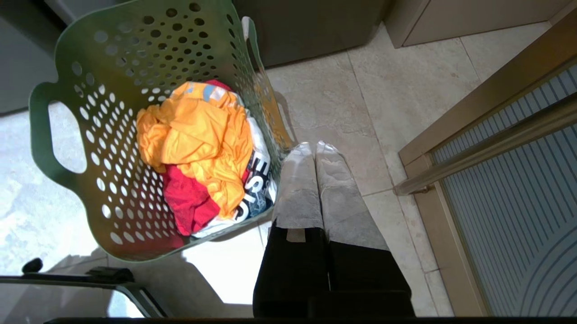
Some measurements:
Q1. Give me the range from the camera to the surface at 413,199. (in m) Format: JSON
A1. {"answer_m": 0.71}

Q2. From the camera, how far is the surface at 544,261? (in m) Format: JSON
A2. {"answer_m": 0.40}

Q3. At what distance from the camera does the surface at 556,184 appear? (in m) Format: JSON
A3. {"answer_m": 0.36}

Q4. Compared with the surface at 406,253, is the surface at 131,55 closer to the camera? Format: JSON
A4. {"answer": true}

